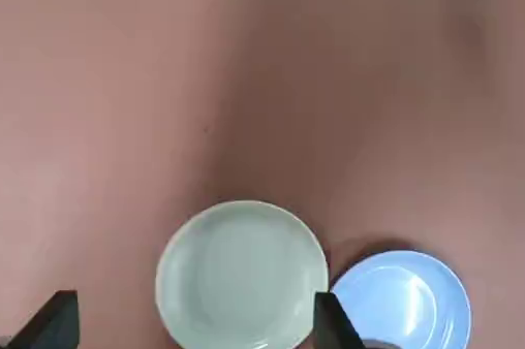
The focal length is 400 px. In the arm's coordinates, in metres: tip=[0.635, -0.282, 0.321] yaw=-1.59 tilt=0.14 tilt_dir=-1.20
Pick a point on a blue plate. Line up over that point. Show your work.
Blue plate: pixel (402, 298)
Going straight down, the gripper lands at: (183, 189)
Error right in the picture ≈ 0.275 m
Error up in the picture ≈ -0.142 m
Picture right, in the arm's axes = (cos(yaw), sin(yaw)) = (cos(-1.59), sin(-1.59)) = (-0.019, -1.000)
Picture up, in the arm's axes = (-sin(yaw), cos(yaw)) = (1.000, -0.019)
Move = error right * picture right + error up * picture up = 0.275 * (-0.019, -1.000) + (-0.142) * (1.000, -0.019) = (-0.147, -0.272) m
Goal = tip + move = (0.635, -0.282) + (-0.147, -0.272) = (0.488, -0.554) m
Distance to move = sqrt((-0.147)^2 + (-0.272)^2) = 0.309 m
Lined up to begin with (within 0.02 m)? 0.309 >= 0.02, so no
